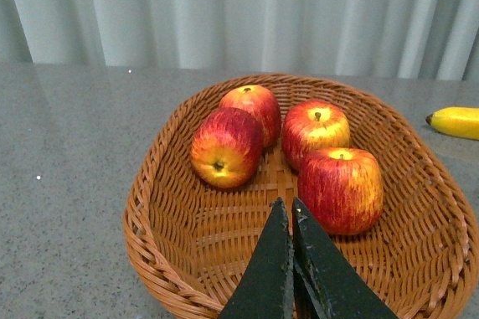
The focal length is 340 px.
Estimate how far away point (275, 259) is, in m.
0.072
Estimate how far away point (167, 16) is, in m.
0.632
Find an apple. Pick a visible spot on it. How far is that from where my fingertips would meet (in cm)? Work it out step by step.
Where the fingertips would meet: pixel (280, 203), depth ≈ 10.2 cm
Apple: pixel (339, 178), depth ≈ 24.0 cm
Forward = object depth − fingertip depth = 24.0 − 10.2 = 13.8 cm
Right of the fingertips ≈ 5.5 cm
Down from the fingertips ≈ 1.1 cm
Straight-line distance = √(forward² + right² + down²) = √(13.8² + 5.5² + 1.1²) = 14.9 cm
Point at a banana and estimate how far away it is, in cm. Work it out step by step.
Position in the image: (471, 123)
Edges: (471, 138), (475, 108)
Size in pixels = √((475 − 471)² + (138 − 108)²) = 30 px
Physical size ≈ 3.9 cm
Distance = focal length × physical size / size in pixels = 340 × 3.9 / 30 = 44.2 cm
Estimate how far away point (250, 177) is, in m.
0.311
